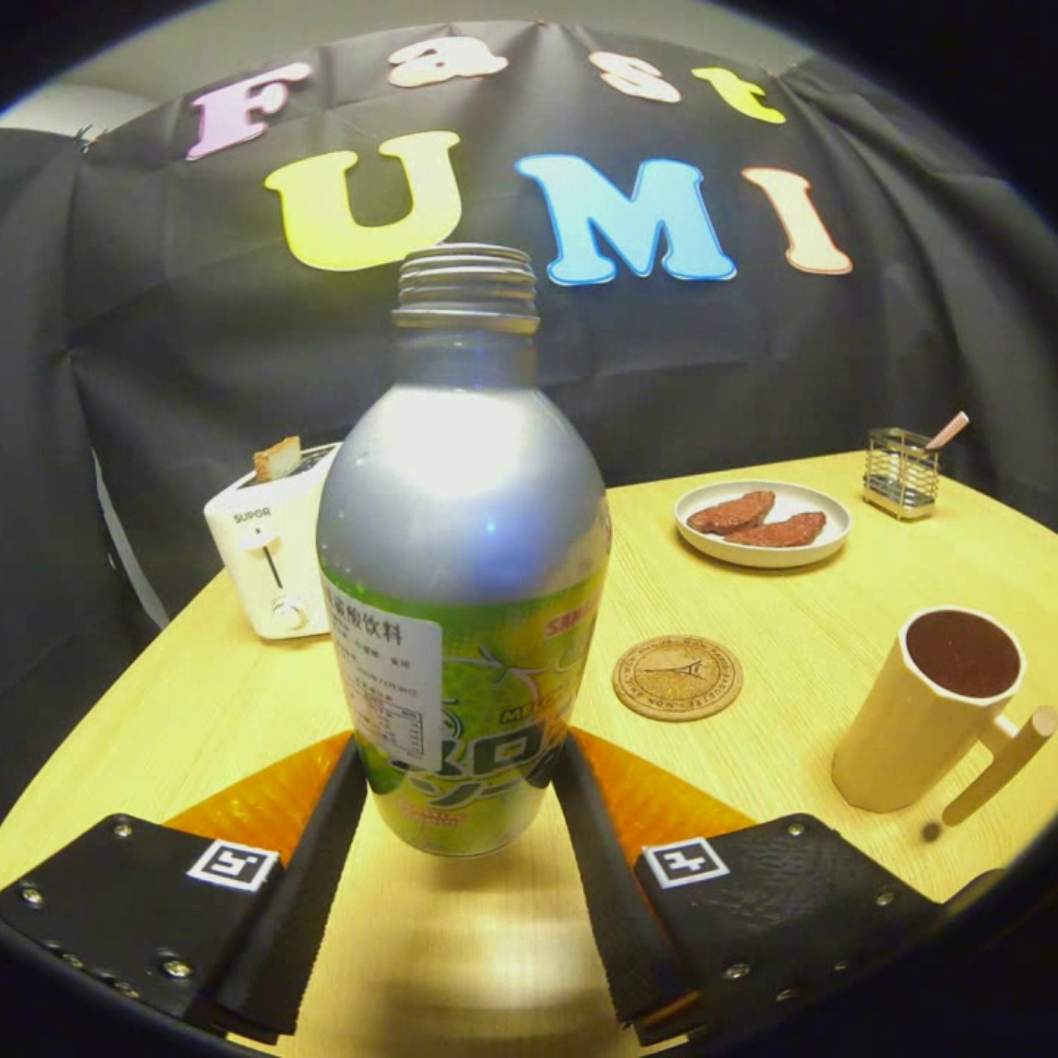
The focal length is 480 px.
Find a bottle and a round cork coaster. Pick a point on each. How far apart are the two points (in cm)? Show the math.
Bottle: at (466, 526), depth ≈ 7.8 cm
Round cork coaster: at (675, 673), depth ≈ 29.5 cm
Gap in the image plane ≈ 17.5 cm
Depth gap = 29.5 - 7.8 = 21.7 cm
Straight-line distance = sqrt(gap in the image plane^2 + depth gap^2) = sqrt(17.5^2 + 21.7^2) = 27.9 cm
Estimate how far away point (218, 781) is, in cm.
26.5
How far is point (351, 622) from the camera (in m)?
0.09
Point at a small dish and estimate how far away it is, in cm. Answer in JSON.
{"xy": [798, 497], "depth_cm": 47.6}
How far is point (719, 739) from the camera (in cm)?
23.7
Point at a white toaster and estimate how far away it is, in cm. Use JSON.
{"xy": [263, 512], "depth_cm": 36.3}
